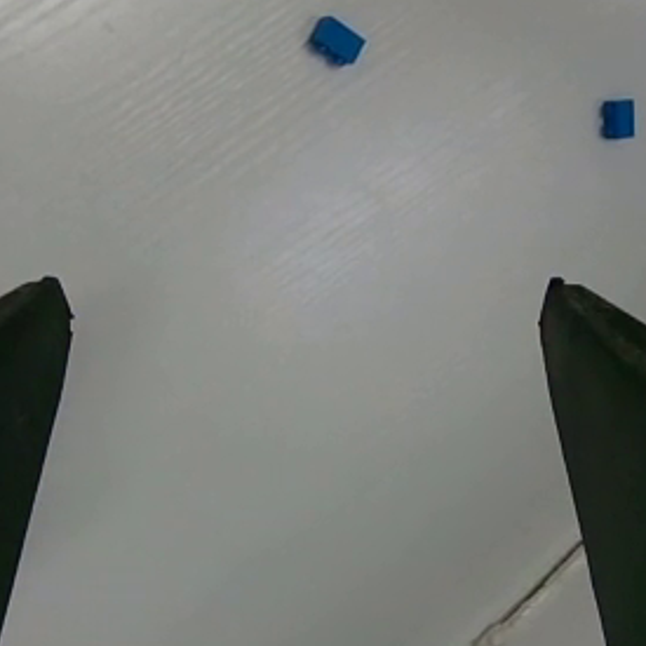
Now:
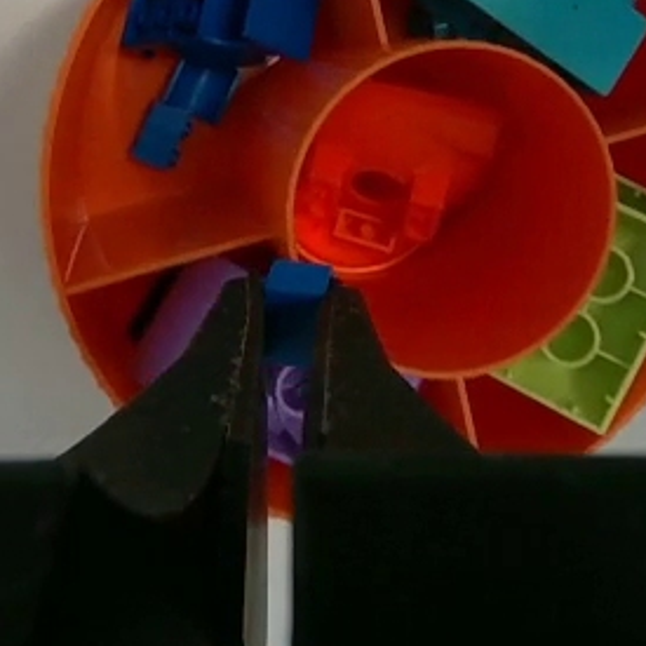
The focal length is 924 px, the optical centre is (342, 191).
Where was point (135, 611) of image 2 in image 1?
on the gripper
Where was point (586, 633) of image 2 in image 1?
on the gripper
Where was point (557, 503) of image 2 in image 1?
on the gripper
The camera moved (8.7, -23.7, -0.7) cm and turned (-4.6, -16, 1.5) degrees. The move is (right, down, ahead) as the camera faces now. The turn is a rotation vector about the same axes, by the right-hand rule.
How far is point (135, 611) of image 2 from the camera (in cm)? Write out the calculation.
Same point in image 1: it moves with the camera, so can't triangulate
Depth ≈ 5.2 cm
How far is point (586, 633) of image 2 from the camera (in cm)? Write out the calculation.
Same point in image 1: it moves with the camera, so can't triangulate
Depth ≈ 3.0 cm
